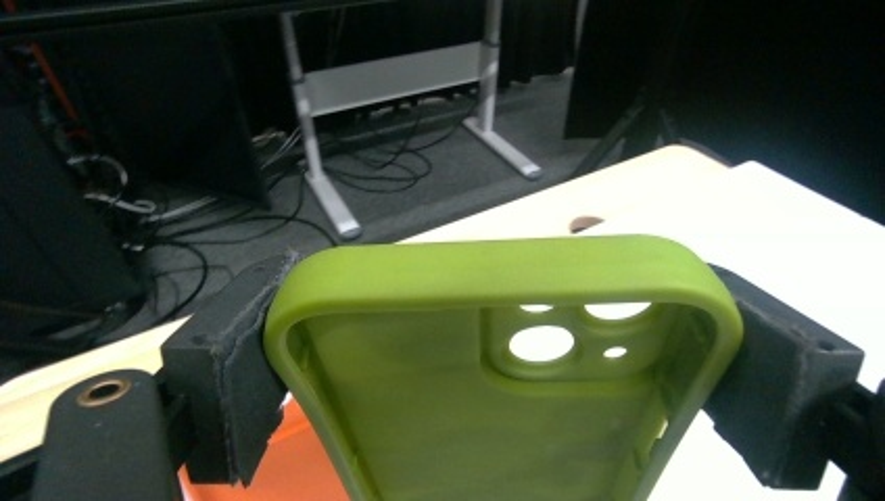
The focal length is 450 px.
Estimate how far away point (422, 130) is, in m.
2.027
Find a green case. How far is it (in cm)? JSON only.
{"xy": [453, 420], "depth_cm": 9.7}
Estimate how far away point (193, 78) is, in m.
1.182
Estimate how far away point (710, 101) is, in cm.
129.6
